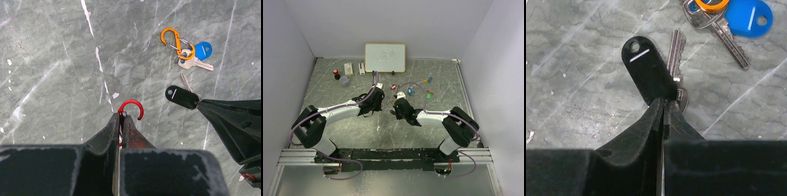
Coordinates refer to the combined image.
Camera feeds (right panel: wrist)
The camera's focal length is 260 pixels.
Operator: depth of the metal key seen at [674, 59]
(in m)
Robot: 0.161
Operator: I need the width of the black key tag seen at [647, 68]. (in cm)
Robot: 2.2
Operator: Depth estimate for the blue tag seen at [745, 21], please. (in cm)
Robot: 15.2
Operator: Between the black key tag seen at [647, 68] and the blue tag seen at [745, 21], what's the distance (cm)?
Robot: 6.4
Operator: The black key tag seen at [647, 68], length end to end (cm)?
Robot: 4.3
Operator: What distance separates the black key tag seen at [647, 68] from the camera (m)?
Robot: 0.160
